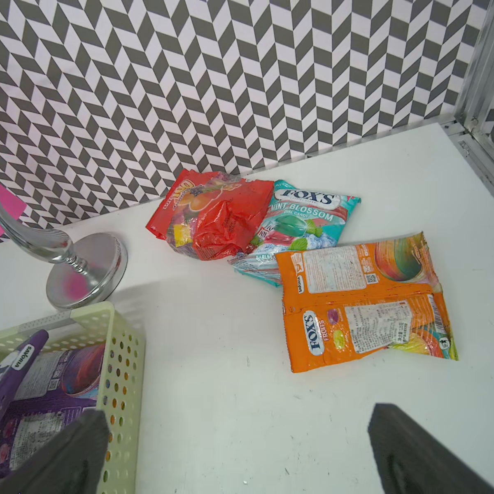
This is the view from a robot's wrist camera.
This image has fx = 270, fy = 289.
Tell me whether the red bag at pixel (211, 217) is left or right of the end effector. Pretty sure it's left.
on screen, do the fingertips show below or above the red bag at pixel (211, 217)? In the image, the fingertips are below the red bag at pixel (211, 217).
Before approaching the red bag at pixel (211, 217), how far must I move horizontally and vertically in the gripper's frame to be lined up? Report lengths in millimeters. The sideways and vertical offset from the gripper's axis to the red bag at pixel (211, 217) is 12 mm to the left and 39 mm down.
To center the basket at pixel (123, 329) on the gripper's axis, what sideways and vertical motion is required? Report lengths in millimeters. In the tool frame, pointing the fingers straight at the basket at pixel (123, 329) calls for a shift of 117 mm to the left and 136 mm down.
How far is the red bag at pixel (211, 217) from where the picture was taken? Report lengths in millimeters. 388 mm or so.
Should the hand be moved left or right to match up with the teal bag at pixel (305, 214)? Right!
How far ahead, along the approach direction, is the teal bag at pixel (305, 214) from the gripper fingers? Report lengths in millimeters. The teal bag at pixel (305, 214) is 308 mm ahead.
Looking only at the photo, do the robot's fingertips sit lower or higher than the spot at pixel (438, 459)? In the photo, the robot's fingertips appear higher than the spot at pixel (438, 459).
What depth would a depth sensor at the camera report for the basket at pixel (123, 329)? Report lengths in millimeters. Estimated at 336 mm.
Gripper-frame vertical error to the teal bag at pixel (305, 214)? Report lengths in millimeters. For the arm to point straight at the teal bag at pixel (305, 214), its up/down shift in gripper coordinates is 34 mm down.
